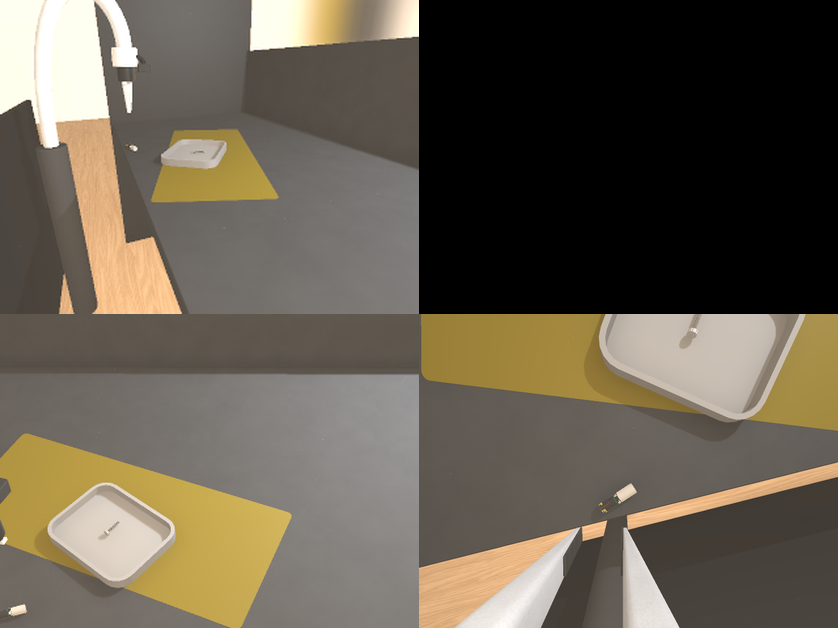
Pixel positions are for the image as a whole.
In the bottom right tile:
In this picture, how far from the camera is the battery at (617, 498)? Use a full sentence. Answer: The battery at (617, 498) appears at a camera distance of 23.0 cm.
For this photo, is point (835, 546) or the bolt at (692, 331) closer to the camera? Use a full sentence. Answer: When point (835, 546) and the bolt at (692, 331) are compared by distance to the camera, the closer is the bolt at (692, 331).
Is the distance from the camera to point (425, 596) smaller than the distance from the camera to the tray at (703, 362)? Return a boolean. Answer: false
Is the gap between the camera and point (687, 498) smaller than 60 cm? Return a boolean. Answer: true
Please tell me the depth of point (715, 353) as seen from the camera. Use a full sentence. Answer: The depth of point (715, 353) is 22.5 cm.
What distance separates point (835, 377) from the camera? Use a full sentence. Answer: Point (835, 377) appears at a camera distance of 23.5 cm.
